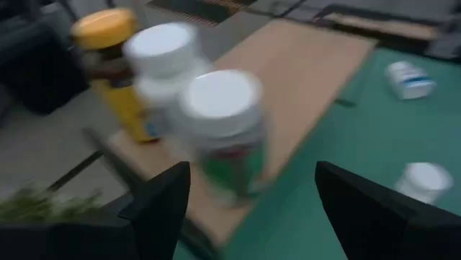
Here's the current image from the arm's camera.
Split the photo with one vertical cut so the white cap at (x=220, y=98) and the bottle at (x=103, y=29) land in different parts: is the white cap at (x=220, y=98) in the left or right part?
right
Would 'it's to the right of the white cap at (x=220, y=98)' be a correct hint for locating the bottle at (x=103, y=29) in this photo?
no
